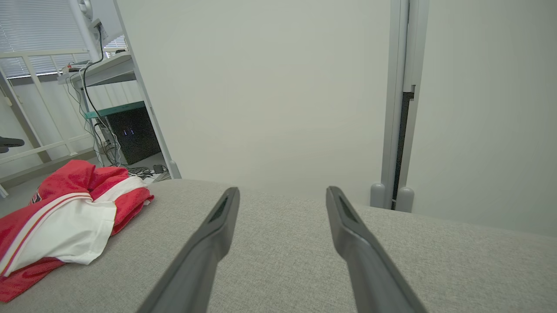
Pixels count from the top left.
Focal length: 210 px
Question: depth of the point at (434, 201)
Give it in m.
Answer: Roughly 0.542 metres from the viewpoint.

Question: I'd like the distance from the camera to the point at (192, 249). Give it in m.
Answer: I'd estimate 0.070 metres.

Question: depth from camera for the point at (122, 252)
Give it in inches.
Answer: I'd say 11.0 inches.

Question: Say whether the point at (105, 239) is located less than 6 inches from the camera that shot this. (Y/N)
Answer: N

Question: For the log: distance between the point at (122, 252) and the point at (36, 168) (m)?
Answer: Straight line: 2.831 metres.

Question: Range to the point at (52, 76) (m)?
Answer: Somewhere near 2.017 metres.

